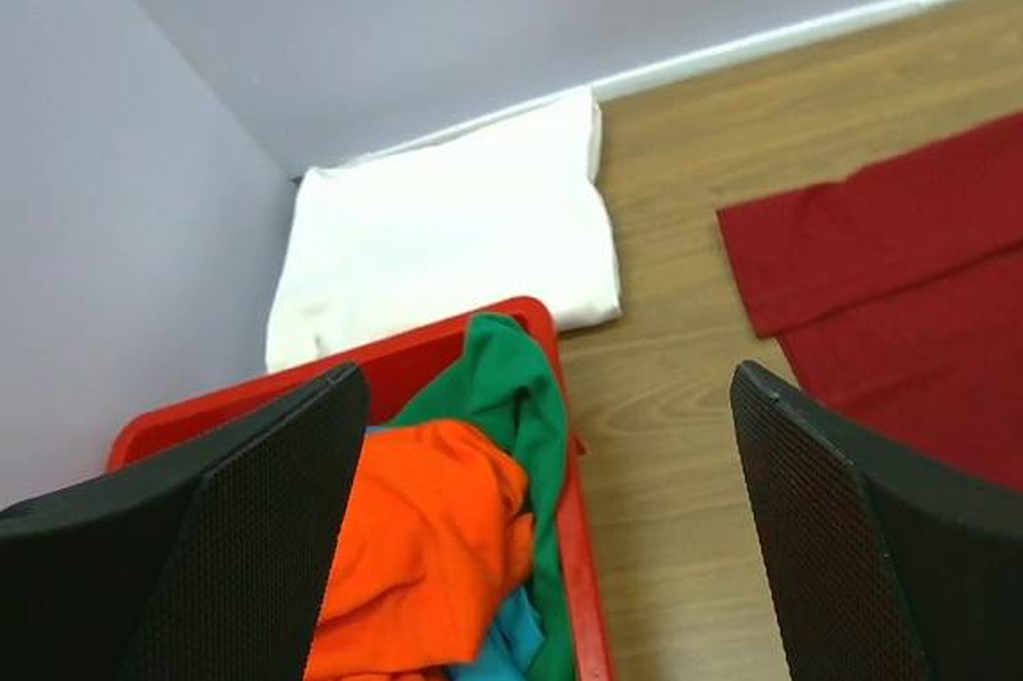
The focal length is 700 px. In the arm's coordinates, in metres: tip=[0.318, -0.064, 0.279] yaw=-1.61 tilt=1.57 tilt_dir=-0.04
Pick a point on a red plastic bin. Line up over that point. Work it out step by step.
Red plastic bin: pixel (398, 364)
Spot straight below the gripper: (706, 657)
Offset right in the picture ≈ -0.155 m
Offset up in the picture ≈ 0.154 m
Picture right, in the arm's axes = (cos(yaw), sin(yaw)) = (cos(-1.61), sin(-1.61)) = (-0.039, -0.999)
Picture up, in the arm's axes = (-sin(yaw), cos(yaw)) = (0.999, -0.039)
Move = offset right × picture right + offset up × picture up = -0.155 × (-0.039, -0.999) + 0.154 × (0.999, -0.039) = (0.160, 0.149) m
Goal = tip + move = (0.318, -0.064) + (0.160, 0.149) = (0.478, 0.085) m
Length of the move = √(0.160² + 0.149²) = 0.219 m
Lined up to begin with (within 0.02 m)? 0.219 ≥ 0.02, so no
